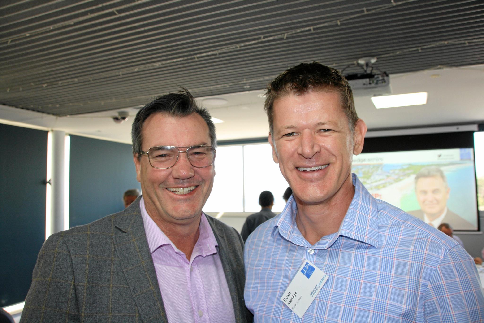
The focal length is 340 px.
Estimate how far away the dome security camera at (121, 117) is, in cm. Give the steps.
Endpoints: (113, 120), (128, 112)
Physical size ≈ 32.3 cm
Size in pixels = √((128 - 113)² + (120 - 112)²) = 17 px
Distance from the camera = focal length × physical size / size in pixels = 340 × 32.3 / 17 = 646.0 cm
